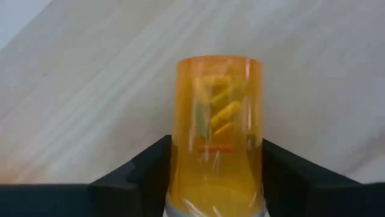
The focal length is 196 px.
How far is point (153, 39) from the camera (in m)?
0.12
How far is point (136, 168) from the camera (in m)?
0.07
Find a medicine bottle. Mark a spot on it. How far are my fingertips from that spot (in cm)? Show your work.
Where the fingertips would meet: at (212, 144), depth ≈ 11.0 cm
Medicine bottle: at (217, 138), depth ≈ 8.0 cm
Forward = object depth - fingertip depth = 8.0 - 11.0 = -3.0 cm
Right of the fingertips ≈ 0.0 cm
Down from the fingertips ≈ -0.7 cm
Total distance = sqrt(forward^2 + right^2 + down^2) = sqrt((-3.0)^2 + 0.0^2 + (-0.7)^2) = 3.1 cm
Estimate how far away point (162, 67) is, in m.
0.12
